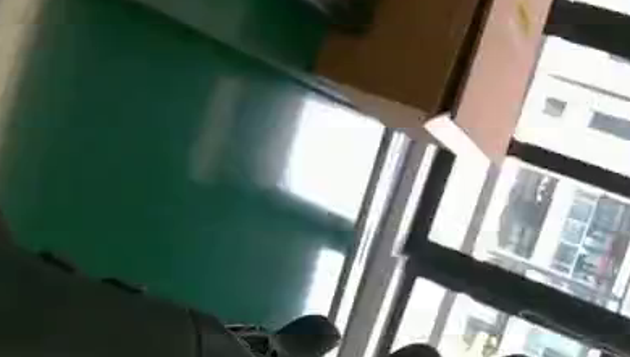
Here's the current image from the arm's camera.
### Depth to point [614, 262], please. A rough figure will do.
about 2.7 metres

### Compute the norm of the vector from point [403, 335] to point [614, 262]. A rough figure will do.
about 1.0 metres

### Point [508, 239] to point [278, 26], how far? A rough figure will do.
about 2.6 metres

